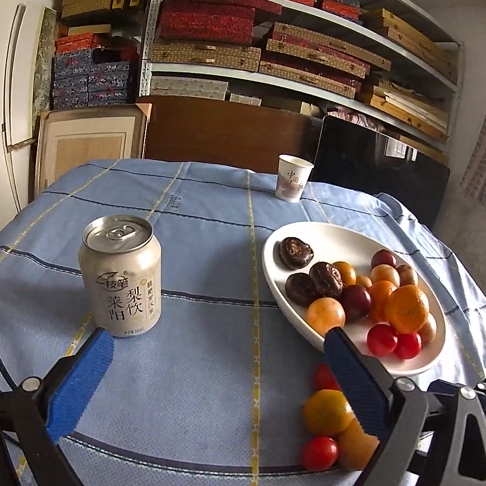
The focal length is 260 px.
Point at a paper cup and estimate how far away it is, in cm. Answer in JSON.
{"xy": [295, 170], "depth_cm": 46.2}
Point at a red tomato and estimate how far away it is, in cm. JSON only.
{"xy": [321, 451], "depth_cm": 12.6}
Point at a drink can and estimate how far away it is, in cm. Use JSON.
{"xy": [120, 253], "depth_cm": 16.3}
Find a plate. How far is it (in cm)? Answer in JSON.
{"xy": [332, 242], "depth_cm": 35.7}
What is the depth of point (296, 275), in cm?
26.0
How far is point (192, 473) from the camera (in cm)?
12.6
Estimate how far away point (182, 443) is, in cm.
14.3
